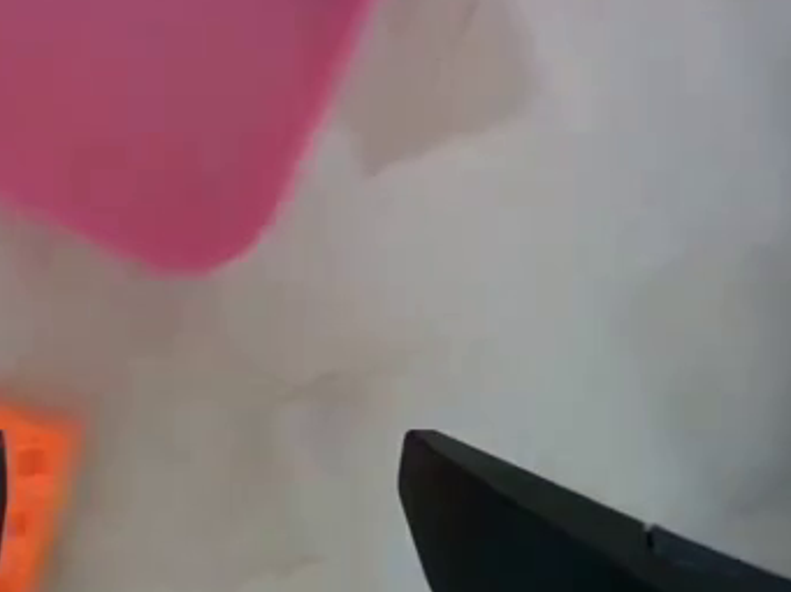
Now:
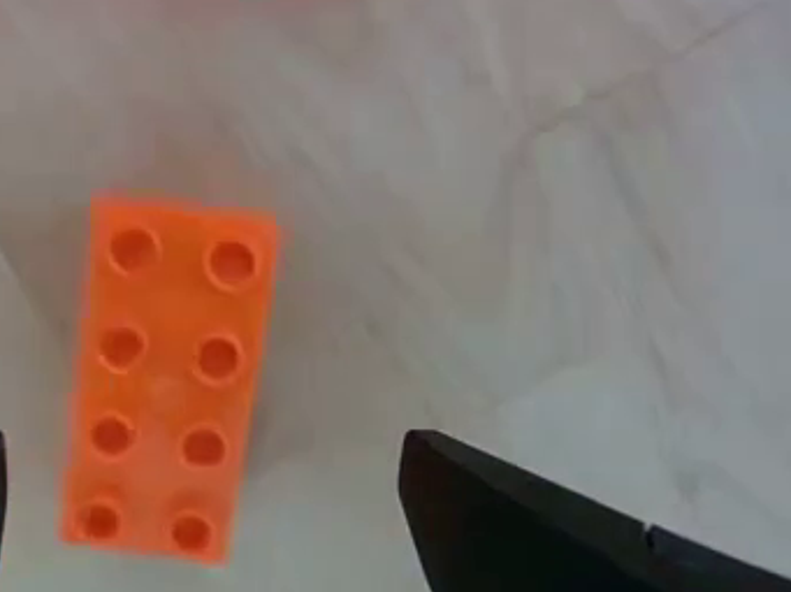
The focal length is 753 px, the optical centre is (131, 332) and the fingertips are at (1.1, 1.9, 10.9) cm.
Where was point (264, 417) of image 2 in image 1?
[59, 569]
